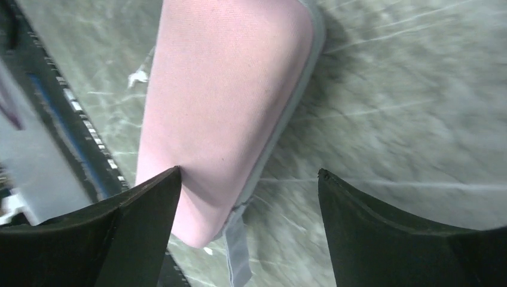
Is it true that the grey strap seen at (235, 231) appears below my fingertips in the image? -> Yes.
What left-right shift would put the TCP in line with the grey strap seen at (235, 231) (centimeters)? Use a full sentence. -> To line the gripper up with the grey strap seen at (235, 231), it needs to move 1.0 centimeters to the left.
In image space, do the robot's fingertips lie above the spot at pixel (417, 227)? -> Yes.
